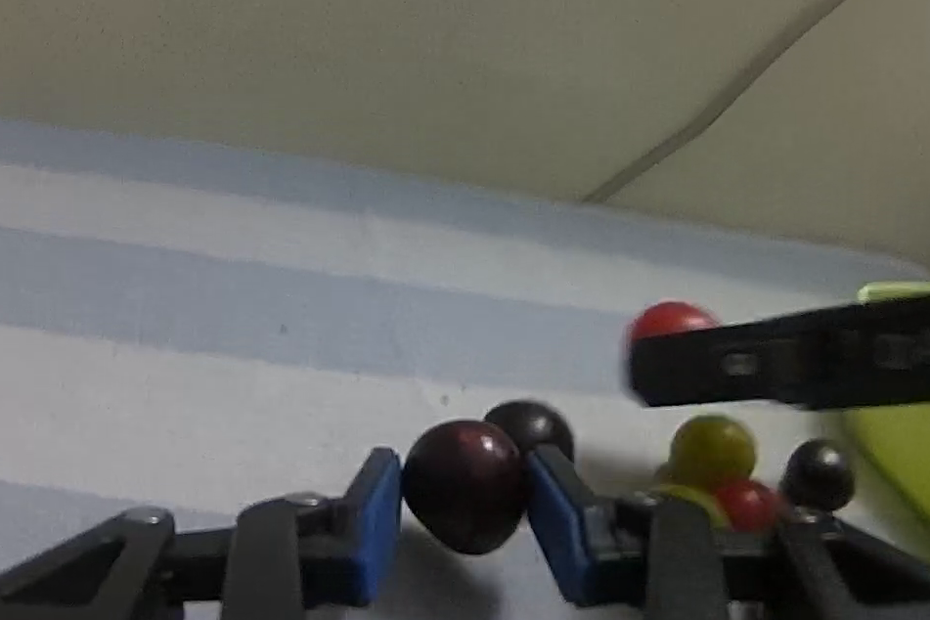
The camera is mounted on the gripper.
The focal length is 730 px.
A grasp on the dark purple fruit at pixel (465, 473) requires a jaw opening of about 1.1 in.
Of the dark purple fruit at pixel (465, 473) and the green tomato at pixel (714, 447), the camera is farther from the green tomato.
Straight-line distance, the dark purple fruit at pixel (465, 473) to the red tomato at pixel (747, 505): 3.8 in.
